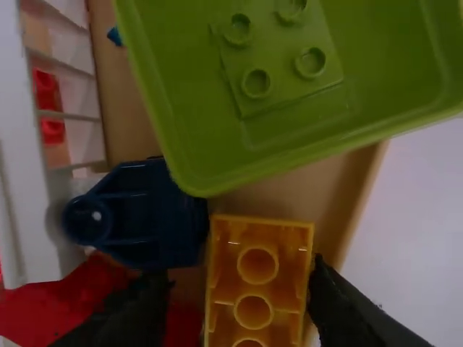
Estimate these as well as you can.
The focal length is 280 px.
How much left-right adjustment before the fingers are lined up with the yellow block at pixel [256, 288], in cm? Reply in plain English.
The lateral offset of the yellow block at pixel [256, 288] from the gripper fingertips is 0.5 centimeters to the right.
